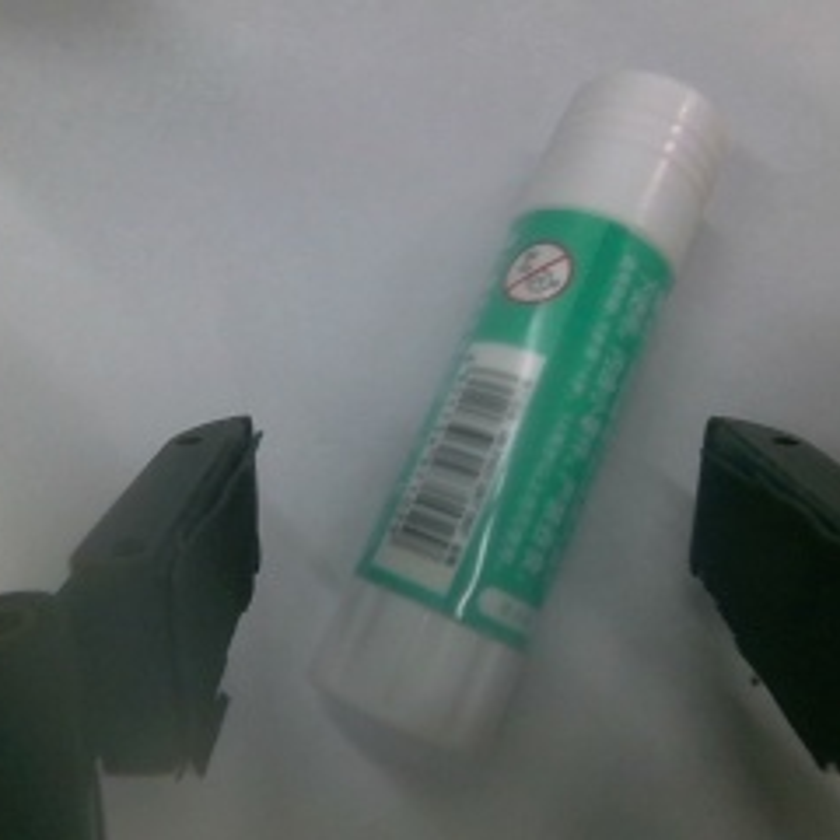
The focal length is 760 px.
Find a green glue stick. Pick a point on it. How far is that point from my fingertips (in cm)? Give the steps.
Where the fingertips would meet: at (468, 463), depth ≈ 11.2 cm
Green glue stick: at (418, 666), depth ≈ 9.0 cm
Ahead = object depth - fingertip depth = 9.0 - 11.2 = -2.2 cm
Right of the fingertips ≈ -0.8 cm
Down from the fingertips ≈ 2.3 cm
Straight-line distance = sqrt(ahead^2 + right^2 + down^2) = sqrt((-2.2)^2 + (-0.8)^2 + 2.3^2) = 3.3 cm
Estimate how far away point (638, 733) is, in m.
0.106
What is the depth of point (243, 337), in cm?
13.2
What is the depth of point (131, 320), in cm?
13.6
